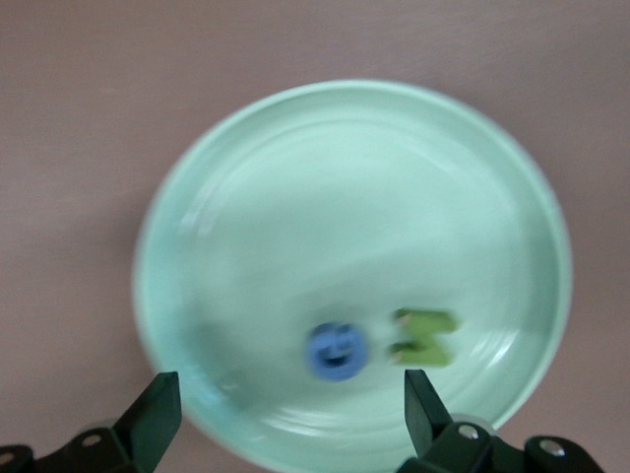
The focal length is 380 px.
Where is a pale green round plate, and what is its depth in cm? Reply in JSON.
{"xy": [342, 201], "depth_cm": 18.5}
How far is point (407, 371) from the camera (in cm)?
14.5
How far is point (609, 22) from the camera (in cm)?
16.8
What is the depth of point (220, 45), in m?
0.17
